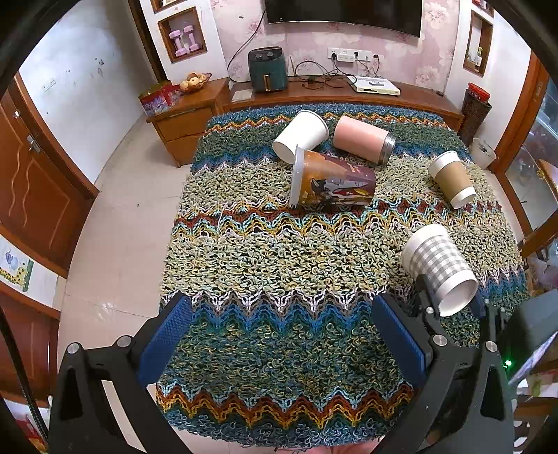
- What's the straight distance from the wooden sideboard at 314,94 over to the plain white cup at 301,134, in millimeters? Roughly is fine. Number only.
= 1012
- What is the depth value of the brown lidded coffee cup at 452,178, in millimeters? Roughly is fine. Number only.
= 257
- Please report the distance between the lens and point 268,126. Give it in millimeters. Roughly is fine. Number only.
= 428
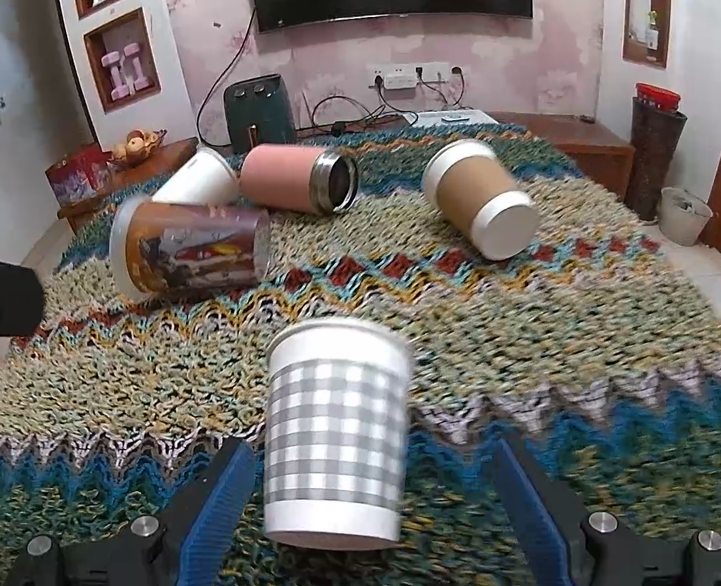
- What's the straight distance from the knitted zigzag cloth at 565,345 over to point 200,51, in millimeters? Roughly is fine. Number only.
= 1677
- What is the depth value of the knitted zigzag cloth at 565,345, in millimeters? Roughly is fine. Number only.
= 227
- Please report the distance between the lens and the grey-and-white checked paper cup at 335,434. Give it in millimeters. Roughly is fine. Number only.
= 139
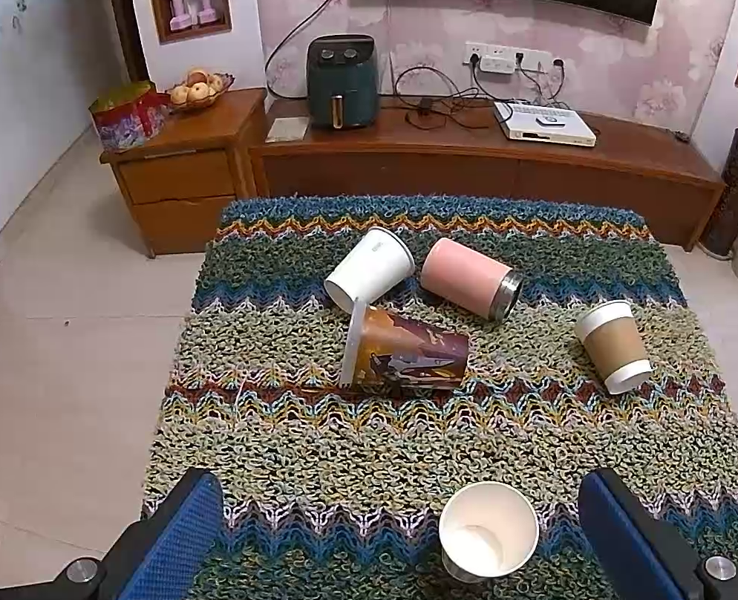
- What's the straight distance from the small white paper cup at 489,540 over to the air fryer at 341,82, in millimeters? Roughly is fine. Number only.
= 1302
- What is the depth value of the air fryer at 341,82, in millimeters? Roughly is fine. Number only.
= 1287
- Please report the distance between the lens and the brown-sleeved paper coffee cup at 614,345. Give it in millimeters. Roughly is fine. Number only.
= 415
